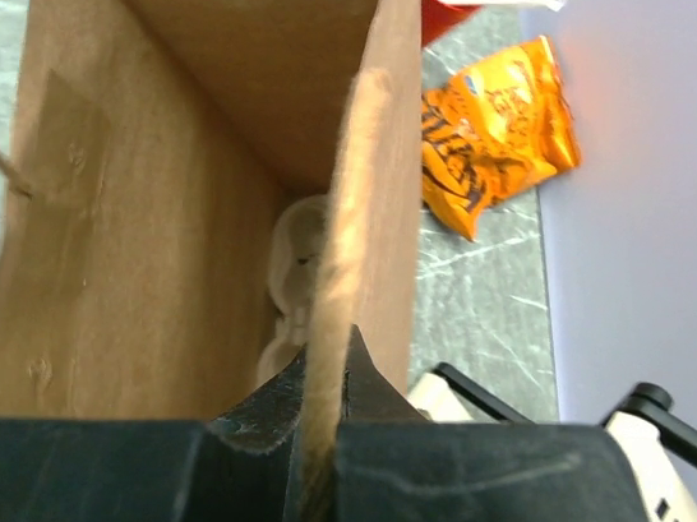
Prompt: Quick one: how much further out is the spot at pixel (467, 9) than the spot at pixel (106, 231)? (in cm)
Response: 16.2 cm

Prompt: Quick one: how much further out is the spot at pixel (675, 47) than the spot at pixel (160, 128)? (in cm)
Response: 24.2 cm

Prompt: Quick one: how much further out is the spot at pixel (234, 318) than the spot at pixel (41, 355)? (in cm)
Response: 14.9 cm

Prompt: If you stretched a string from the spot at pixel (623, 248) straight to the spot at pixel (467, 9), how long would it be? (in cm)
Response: 32.5 cm

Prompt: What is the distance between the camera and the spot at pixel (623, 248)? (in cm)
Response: 55.1 cm

